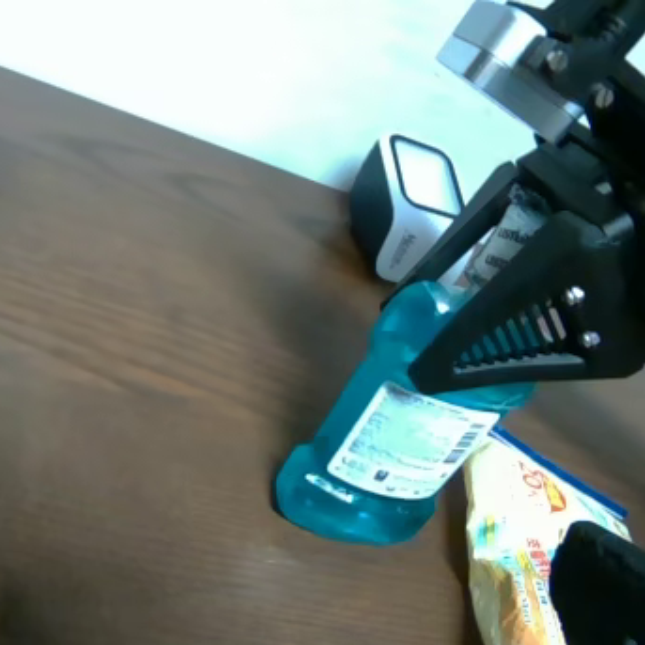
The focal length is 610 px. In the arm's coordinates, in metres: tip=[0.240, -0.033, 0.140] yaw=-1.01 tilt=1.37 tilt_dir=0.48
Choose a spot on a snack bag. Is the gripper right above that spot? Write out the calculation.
Snack bag: pixel (518, 563)
Spot straight below the gripper: below the picture
Gap right in the picture ~ 0.190 m
Gap up in the picture ~ 0.110 m
Picture right, in the arm's axes = (cos(yaw), sin(yaw)) = (cos(-1.01), sin(-1.01)) = (0.532, -0.847)
Picture up, in the arm's axes = (-sin(yaw), cos(yaw)) = (0.847, 0.532)
Move = gap right * picture right + gap up * picture up = 0.190 * (0.532, -0.847) + 0.110 * (0.847, 0.532) = (0.194, -0.102) m
Goal = tip + move = (0.240, -0.033) + (0.194, -0.102) = (0.434, -0.135) m
Length of the move = sqrt(0.194**2 + (-0.102)**2) = 0.219 m
Lined up (within 0.02 m)? 0.219 >= 0.02, so no
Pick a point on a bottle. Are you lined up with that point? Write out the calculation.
Bottle: pixel (393, 442)
Spot straight below the gripper: below the picture
Gap right in the picture ~ 0.097 m
Gap up in the picture ~ 0.122 m
Picture right, in the arm's axes = (cos(yaw), sin(yaw)) = (cos(-1.01), sin(-1.01)) = (0.532, -0.847)
Picture up, in the arm's axes = (-sin(yaw), cos(yaw)) = (0.847, 0.532)
Move = gap right * picture right + gap up * picture up = 0.097 * (0.532, -0.847) + 0.122 * (0.847, 0.532) = (0.155, -0.017) m
Goal = tip + move = (0.240, -0.033) + (0.155, -0.017) = (0.395, -0.050) m
Length of the move = sqrt(0.155**2 + (-0.017)**2) = 0.156 m
Lined up (within 0.02 m)? 0.156 >= 0.02, so no
